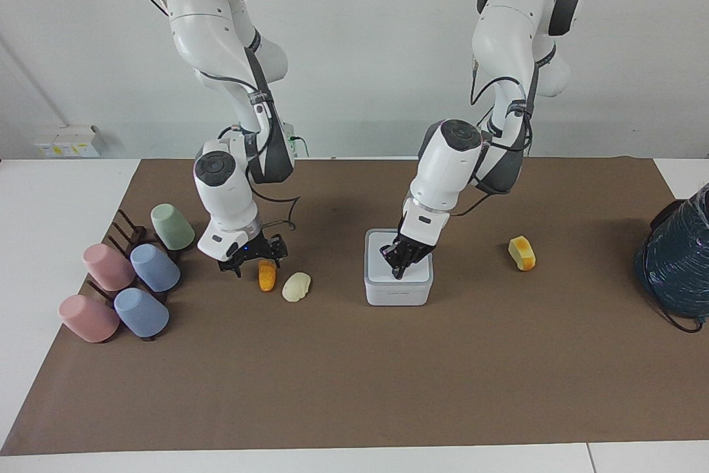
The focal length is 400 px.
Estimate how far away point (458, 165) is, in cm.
62.9
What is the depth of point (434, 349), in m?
0.896
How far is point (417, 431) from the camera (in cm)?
79.6
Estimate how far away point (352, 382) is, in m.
0.847
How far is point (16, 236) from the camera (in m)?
1.045
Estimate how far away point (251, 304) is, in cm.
95.0
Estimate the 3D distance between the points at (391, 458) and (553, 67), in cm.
102.4
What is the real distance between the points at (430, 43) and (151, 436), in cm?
155.8
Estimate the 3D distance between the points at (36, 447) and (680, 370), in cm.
131.9
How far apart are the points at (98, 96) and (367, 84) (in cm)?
115.9
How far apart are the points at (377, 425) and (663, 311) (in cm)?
71.9
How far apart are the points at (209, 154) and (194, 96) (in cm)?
127.4
